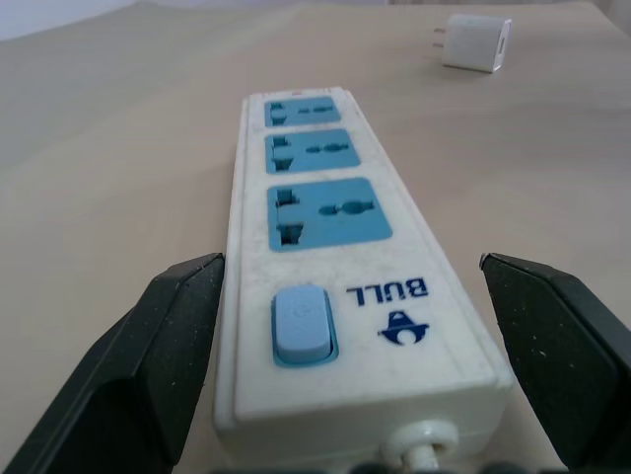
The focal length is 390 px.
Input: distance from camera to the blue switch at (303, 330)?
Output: 7.9 centimeters from the camera.
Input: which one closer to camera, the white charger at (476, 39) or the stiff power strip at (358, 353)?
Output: That's the stiff power strip.
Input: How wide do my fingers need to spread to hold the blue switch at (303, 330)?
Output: Around 1.3 centimeters across.
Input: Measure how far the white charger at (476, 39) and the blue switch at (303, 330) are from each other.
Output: Looks like 31.4 centimeters.
